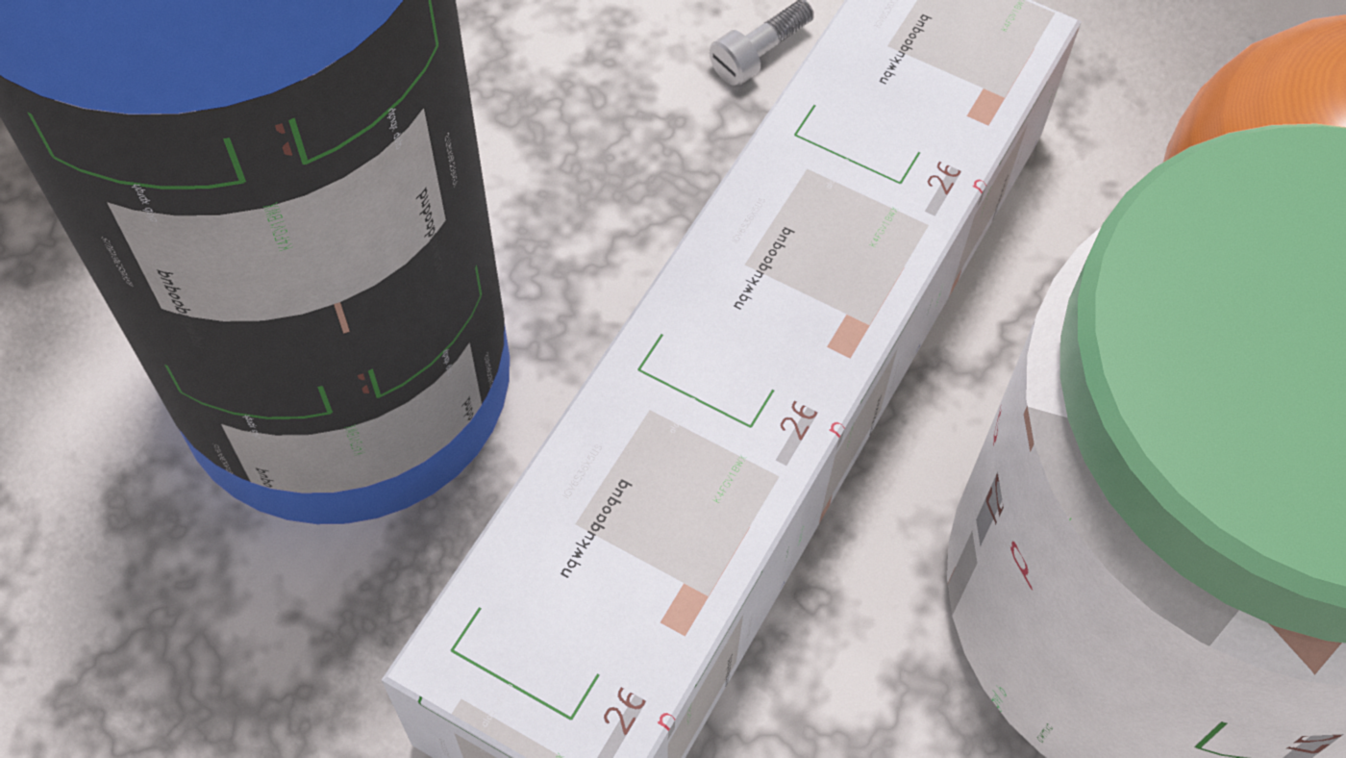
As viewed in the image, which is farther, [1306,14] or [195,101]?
[1306,14]

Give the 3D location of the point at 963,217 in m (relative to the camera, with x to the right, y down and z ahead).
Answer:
(0.055, -0.030, 0.302)

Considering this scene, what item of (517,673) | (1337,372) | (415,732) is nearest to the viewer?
(1337,372)

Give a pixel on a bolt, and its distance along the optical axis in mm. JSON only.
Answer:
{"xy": [747, 49], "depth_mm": 357}

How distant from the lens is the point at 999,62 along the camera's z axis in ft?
1.048

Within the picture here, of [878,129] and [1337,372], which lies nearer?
[1337,372]

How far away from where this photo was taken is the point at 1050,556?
0.790 ft

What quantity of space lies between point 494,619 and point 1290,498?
12.4cm

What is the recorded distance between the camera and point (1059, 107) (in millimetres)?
364

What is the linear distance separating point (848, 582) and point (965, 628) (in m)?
0.026

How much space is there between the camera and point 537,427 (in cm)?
32.3

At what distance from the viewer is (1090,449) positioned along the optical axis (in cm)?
22.3

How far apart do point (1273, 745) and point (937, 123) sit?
132 millimetres

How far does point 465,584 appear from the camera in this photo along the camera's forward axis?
0.869 ft

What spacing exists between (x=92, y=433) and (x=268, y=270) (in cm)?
10.8

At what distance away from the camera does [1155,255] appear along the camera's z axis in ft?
0.746

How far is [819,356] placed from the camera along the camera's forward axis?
287 mm

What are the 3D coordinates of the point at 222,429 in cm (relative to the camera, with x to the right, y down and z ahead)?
(-7.9, 0.9, 28.1)
